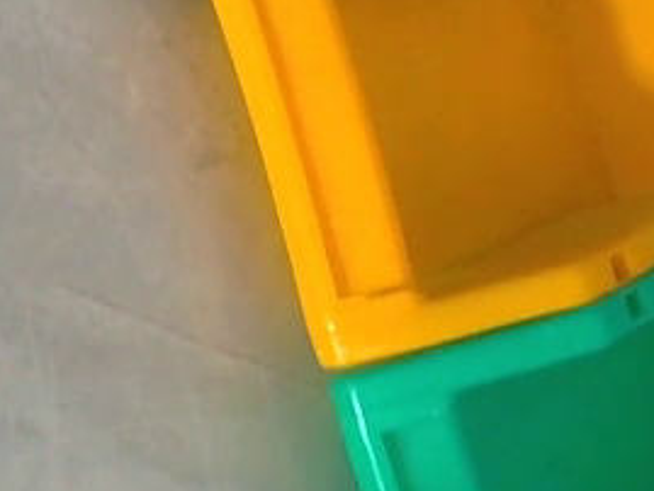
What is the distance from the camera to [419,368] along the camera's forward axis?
233mm

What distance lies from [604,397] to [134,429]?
0.562 feet

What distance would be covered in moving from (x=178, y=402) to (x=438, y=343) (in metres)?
0.07

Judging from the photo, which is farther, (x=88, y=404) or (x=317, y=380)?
(x=317, y=380)

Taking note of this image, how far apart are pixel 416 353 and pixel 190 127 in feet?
0.29

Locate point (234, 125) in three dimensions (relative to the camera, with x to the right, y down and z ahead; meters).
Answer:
(-0.026, -0.034, 0.272)

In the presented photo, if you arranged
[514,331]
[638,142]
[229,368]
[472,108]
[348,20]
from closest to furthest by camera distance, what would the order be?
[514,331]
[229,368]
[348,20]
[472,108]
[638,142]

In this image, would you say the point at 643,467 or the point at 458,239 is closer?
the point at 458,239

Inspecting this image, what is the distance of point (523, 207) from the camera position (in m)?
0.33

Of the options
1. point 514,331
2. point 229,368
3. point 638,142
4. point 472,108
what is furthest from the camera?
point 638,142

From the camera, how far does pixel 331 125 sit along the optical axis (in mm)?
233

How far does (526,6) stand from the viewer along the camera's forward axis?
1.140 ft

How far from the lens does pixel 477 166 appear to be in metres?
0.32

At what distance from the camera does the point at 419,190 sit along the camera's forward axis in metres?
0.30

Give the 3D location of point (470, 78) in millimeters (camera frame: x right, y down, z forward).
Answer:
(50, -58, 325)

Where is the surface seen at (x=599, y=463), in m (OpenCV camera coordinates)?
(0.093, 0.074, 0.327)

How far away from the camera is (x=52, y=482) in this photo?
0.752 ft

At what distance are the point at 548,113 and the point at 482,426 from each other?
0.389ft

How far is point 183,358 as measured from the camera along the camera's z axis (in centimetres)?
25.2

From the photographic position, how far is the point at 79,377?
0.24m

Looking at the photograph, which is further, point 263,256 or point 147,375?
point 263,256

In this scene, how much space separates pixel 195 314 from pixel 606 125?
18.2 cm

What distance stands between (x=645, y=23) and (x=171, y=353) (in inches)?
8.05
